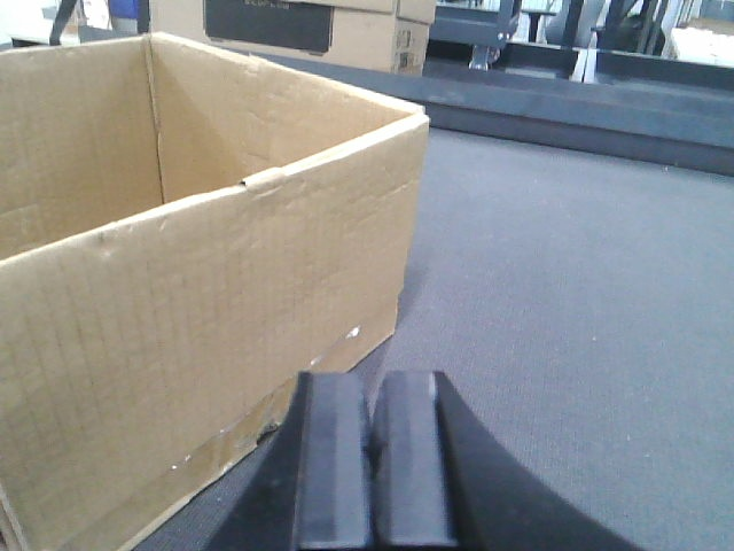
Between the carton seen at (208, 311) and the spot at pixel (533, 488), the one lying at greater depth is the carton seen at (208, 311).
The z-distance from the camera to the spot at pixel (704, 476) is 0.380 m.
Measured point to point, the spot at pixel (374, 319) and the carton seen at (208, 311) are 0.175 m apart.
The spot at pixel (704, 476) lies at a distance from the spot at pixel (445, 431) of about 0.376 m.
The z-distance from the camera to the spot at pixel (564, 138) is 0.975 m.
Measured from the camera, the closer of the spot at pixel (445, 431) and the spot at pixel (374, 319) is the spot at pixel (445, 431).
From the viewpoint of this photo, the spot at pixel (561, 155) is 0.882 m away.
